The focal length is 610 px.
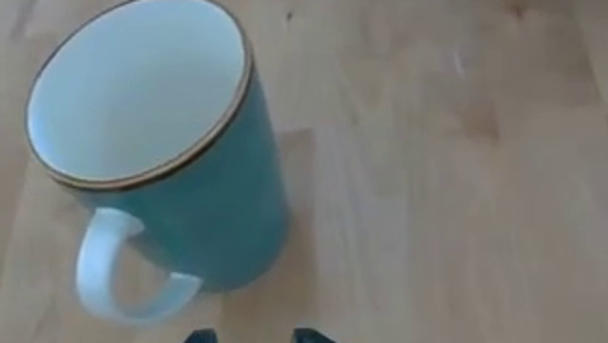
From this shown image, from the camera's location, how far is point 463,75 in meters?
0.351

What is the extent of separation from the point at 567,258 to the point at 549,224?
0.018m

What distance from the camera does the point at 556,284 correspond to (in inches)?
10.95

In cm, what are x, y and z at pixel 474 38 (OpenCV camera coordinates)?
(9.1, -7.2, 36.4)

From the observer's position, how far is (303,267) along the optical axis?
0.996ft

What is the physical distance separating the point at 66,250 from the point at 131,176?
0.161m

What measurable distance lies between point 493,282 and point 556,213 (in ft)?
0.145

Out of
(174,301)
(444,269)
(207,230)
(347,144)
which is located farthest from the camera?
(347,144)

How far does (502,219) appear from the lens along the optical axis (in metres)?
0.300

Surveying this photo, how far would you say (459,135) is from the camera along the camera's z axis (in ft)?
1.084

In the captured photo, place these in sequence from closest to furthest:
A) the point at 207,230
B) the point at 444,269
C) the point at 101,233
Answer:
the point at 101,233 → the point at 207,230 → the point at 444,269

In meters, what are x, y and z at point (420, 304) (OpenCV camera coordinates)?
(0.052, 0.061, 0.283)

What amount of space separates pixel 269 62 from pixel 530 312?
20.8cm

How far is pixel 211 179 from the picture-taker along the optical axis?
0.221 metres

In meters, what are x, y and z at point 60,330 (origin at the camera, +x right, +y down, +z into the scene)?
(-0.133, 0.087, 0.307)

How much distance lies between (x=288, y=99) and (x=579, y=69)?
149mm

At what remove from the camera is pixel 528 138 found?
12.67 inches

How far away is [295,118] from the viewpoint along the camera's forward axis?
35.7cm

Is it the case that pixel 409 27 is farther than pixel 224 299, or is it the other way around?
pixel 409 27

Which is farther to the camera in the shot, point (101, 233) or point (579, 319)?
point (579, 319)

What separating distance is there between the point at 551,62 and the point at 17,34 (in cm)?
37.2

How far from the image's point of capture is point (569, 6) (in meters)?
0.363
